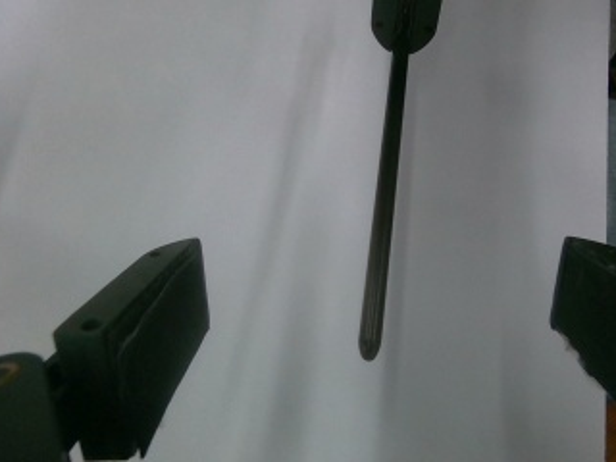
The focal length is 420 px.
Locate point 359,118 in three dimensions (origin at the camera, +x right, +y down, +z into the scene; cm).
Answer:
(2.5, -5.4, 19.7)

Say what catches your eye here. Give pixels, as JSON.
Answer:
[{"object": "rod", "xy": [382, 222]}]

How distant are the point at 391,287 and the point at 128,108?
0.476 ft

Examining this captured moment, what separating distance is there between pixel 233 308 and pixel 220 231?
0.034 meters

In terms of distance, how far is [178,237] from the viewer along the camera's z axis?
0.597 feet

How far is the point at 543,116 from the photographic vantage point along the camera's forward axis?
19.7 centimetres

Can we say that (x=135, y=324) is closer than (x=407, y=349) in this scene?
Yes

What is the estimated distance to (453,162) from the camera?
0.627ft

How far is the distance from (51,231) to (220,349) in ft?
0.289

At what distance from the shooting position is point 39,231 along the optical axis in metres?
0.183

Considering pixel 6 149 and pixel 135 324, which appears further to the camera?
pixel 6 149

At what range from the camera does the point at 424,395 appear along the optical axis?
6.52 inches

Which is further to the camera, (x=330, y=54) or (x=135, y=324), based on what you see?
(x=330, y=54)

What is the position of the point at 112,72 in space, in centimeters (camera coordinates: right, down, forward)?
(-9.2, -7.5, 20.2)

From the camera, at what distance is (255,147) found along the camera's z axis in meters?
0.193

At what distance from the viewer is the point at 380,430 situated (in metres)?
0.162

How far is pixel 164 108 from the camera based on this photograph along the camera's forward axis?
0.198 meters

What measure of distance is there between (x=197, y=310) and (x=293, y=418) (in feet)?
0.309
